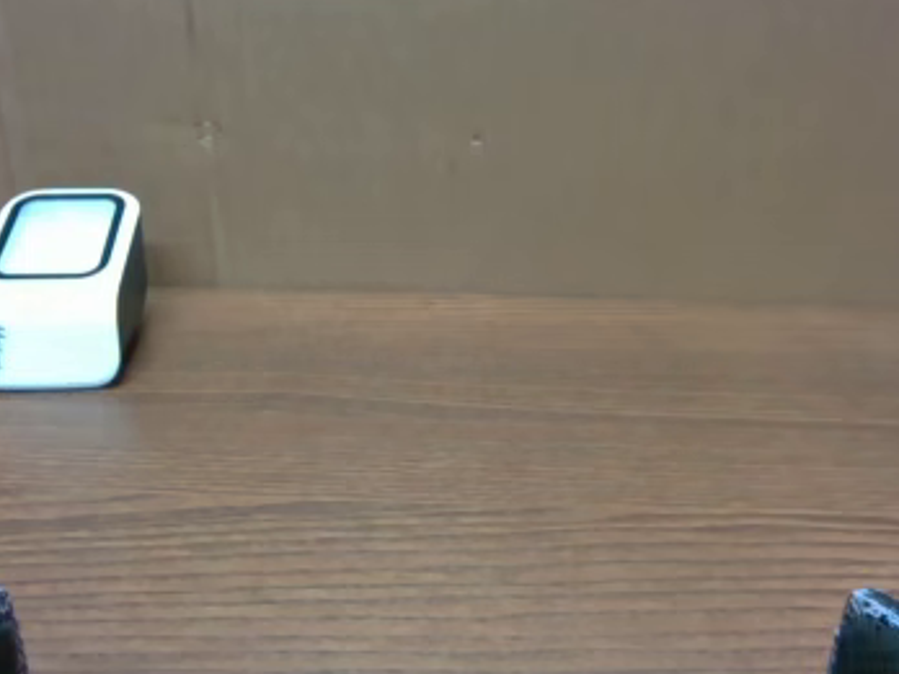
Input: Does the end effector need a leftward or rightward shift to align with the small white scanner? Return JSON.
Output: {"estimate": "left"}
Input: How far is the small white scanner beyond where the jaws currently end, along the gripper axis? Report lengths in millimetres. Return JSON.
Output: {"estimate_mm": 371}
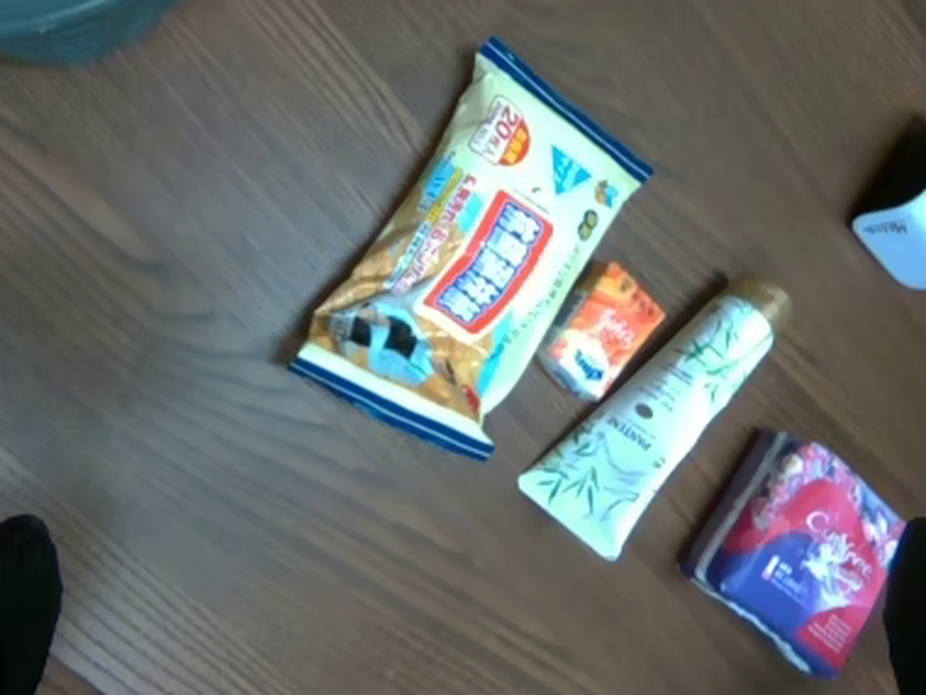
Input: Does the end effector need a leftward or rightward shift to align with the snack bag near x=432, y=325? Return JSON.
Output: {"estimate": "left"}
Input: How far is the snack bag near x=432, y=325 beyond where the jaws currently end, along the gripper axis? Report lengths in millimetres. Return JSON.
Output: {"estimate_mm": 334}
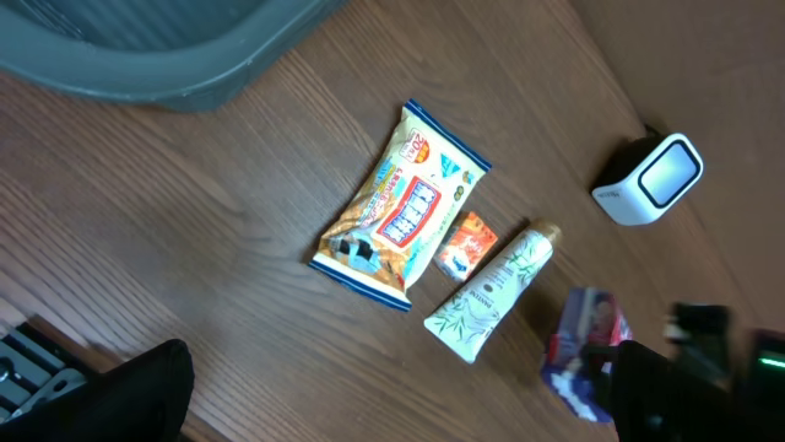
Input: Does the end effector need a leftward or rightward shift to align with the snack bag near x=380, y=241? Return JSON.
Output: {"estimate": "left"}
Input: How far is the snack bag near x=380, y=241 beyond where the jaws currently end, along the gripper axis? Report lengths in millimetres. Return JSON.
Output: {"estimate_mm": 334}
